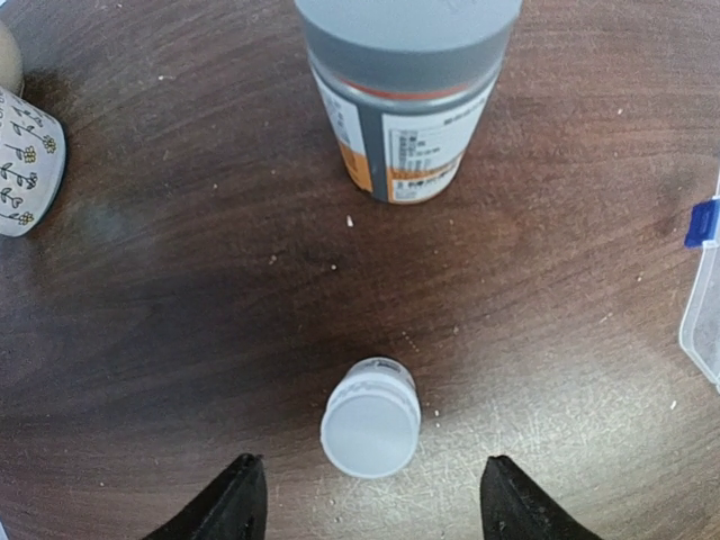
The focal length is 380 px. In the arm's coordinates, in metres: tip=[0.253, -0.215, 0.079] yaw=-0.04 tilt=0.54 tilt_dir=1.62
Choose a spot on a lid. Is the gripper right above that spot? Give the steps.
Lid: at (691, 340)
Where the gripper would land: (375, 464)
Gap right in the picture ≈ 0.142 m
Gap up in the picture ≈ 0.031 m
Picture right, in the arm's axes = (cos(yaw), sin(yaw)) = (cos(-0.04), sin(-0.04)) = (0.999, -0.040)
Picture up, in the arm's axes = (-sin(yaw), cos(yaw)) = (0.040, 0.999)
Move = gap right * picture right + gap up * picture up = 0.142 * (0.999, -0.040) + 0.031 * (0.040, 0.999) = (0.143, 0.025) m
Goal = tip + move = (0.253, -0.215) + (0.143, 0.025) = (0.396, -0.190) m
Length of the move = sqrt(0.143^2 + 0.025^2) = 0.145 m
Lined up (within 0.02 m)? 0.145 >= 0.02, so no
